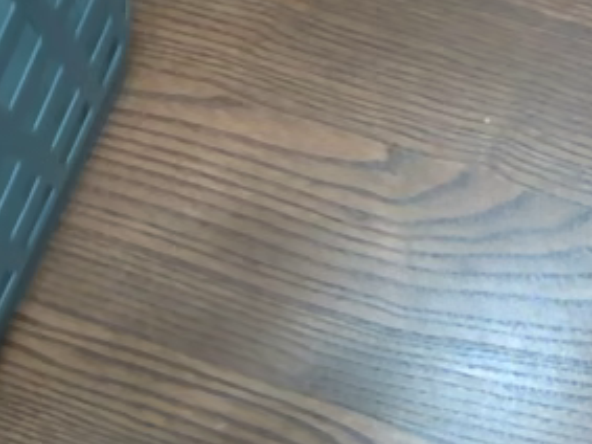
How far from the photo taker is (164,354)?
306mm

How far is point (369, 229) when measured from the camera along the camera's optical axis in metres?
0.315

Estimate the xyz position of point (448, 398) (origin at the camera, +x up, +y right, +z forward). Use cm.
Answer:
(-7.9, 6.8, 29.7)

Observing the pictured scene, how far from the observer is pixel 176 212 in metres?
0.320

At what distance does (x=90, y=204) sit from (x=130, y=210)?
19mm

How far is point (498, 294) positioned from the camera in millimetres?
306

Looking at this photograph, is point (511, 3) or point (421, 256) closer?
point (421, 256)

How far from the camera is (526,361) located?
0.982ft

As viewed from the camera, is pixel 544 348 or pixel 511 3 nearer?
pixel 544 348

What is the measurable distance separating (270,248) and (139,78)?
0.106 meters

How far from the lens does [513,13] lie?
0.335 m

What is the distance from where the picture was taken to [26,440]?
0.301m

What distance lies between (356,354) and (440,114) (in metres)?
0.121

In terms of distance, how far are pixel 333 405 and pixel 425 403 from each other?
0.041 m

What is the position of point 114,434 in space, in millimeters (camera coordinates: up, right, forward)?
(-94, -80, 300)

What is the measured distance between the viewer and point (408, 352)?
302 mm

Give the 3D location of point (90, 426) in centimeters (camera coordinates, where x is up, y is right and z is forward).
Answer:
(-9.1, -9.1, 30.1)

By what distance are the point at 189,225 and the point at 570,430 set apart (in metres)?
0.194

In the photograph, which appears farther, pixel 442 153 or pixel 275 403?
pixel 442 153

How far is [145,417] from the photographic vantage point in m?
0.301

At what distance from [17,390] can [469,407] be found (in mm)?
202
